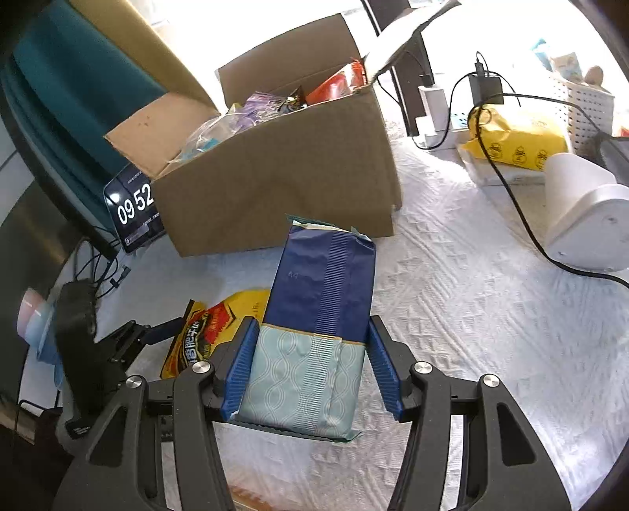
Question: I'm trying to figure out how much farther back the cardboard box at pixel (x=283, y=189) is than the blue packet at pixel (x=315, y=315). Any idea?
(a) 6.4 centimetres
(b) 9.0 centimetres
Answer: (b)

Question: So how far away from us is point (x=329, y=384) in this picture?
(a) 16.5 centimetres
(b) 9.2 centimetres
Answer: (b)

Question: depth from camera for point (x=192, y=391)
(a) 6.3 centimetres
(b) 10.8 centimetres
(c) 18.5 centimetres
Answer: (a)

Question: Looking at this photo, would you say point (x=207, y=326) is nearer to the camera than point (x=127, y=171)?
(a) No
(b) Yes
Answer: (b)

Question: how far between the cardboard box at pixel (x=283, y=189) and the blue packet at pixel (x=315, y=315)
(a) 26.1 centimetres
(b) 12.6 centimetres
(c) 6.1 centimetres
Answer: (b)

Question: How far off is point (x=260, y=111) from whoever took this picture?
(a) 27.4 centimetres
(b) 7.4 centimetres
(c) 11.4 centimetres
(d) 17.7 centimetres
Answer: (a)

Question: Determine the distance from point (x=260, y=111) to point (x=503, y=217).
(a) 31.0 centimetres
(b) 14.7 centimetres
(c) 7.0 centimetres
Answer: (a)

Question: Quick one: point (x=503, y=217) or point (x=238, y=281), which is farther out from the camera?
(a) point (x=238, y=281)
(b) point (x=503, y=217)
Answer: (a)

